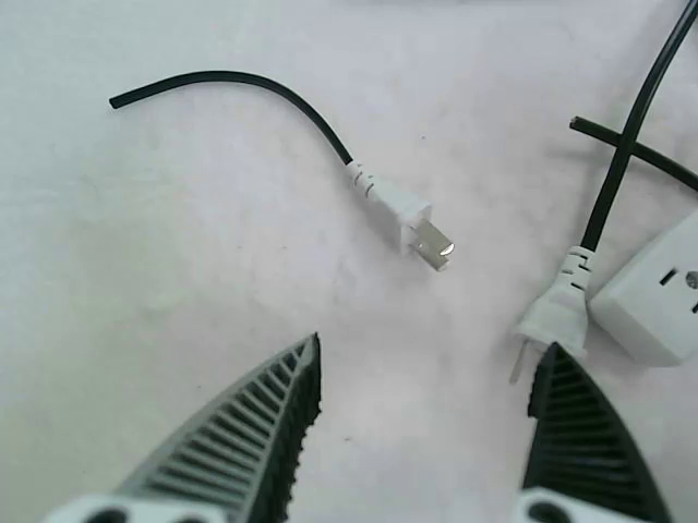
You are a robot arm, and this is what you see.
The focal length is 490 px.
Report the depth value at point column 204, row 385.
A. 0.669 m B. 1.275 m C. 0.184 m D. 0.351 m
C
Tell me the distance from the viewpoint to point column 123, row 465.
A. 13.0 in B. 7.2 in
B
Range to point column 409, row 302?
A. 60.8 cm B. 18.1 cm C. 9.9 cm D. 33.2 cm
B
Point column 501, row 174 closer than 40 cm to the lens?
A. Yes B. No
A
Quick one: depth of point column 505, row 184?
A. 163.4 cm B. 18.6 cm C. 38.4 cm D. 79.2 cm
B
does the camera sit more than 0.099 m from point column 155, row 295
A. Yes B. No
A
